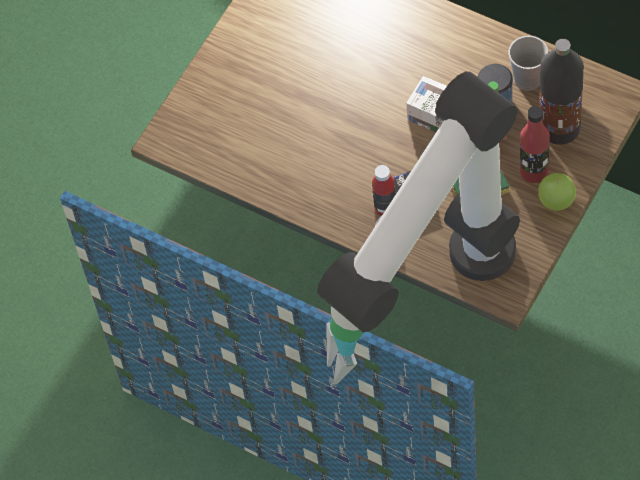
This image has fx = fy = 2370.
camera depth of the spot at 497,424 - 18.2 feet
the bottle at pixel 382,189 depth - 15.9 feet
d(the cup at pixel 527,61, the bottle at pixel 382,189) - 1.6 feet
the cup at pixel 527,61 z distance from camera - 16.6 feet
